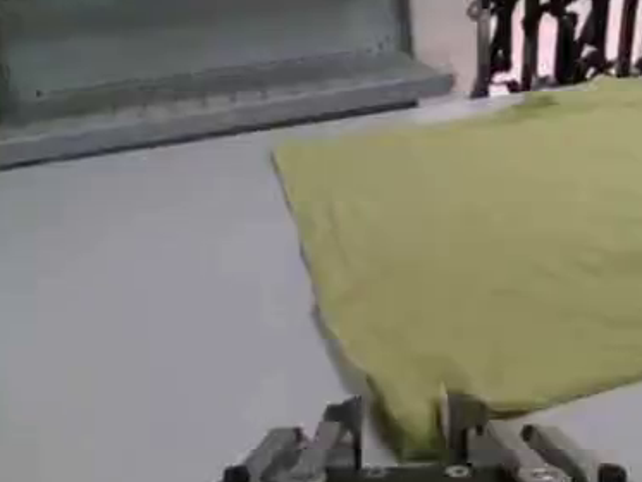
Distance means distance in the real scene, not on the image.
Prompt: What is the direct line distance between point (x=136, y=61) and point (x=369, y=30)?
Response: approximately 0.54 m

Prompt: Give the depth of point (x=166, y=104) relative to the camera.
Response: approximately 1.15 m

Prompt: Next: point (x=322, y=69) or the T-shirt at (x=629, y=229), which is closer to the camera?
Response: the T-shirt at (x=629, y=229)

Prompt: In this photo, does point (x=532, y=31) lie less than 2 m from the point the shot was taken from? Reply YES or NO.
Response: YES

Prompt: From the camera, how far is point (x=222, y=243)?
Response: approximately 0.40 m

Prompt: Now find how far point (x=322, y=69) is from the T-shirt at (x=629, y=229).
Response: approximately 1.03 m

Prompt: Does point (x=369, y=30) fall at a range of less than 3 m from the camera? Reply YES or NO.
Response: YES

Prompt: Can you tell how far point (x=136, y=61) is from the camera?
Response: approximately 1.35 m

